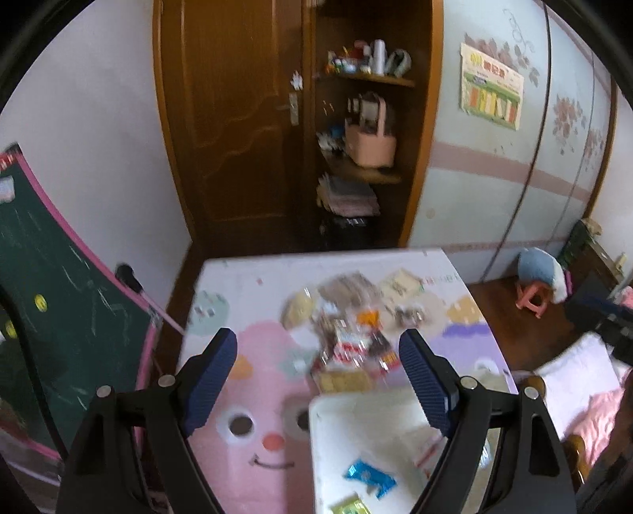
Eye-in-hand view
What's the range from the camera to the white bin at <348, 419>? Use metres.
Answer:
About 0.330 m.
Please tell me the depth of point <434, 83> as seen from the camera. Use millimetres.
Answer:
About 583 mm.
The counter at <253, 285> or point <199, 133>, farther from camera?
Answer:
Point <199, 133>.
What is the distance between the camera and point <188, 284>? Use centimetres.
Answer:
About 140.0 cm.
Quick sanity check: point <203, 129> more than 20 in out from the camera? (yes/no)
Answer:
Yes.
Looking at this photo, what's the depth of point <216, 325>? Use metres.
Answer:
About 0.463 m.
